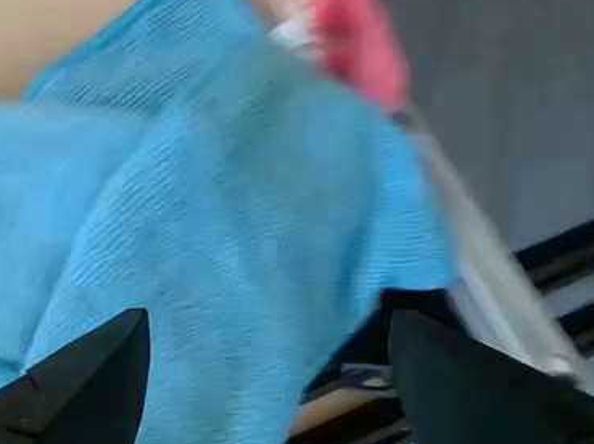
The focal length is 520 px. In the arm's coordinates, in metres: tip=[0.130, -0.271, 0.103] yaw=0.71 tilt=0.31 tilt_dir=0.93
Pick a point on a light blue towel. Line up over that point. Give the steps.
Light blue towel: pixel (147, 211)
Spot straight below the gripper: (195, 246)
Error right in the picture ≈ -0.015 m
Error up in the picture ≈ 0.013 m
Picture right, in the arm's axes = (cos(yaw), sin(yaw)) = (cos(0.71), sin(0.71)) = (0.758, 0.652)
Picture up, in the arm's axes = (-sin(yaw), cos(yaw)) = (-0.652, 0.758)
Move = error right * picture right + error up * picture up = -0.015 * (0.758, 0.652) + 0.013 * (-0.652, 0.758) = (-0.020, 0.000) m
Target = tip + move = (0.130, -0.271) + (-0.020, 0.000) = (0.110, -0.271) m
Length of the move = sqrt((-0.020)^2 + 0.000^2) = 0.02000 m
Lined up already (within 0.02 m)? 0.02000 >= 0.02, so no
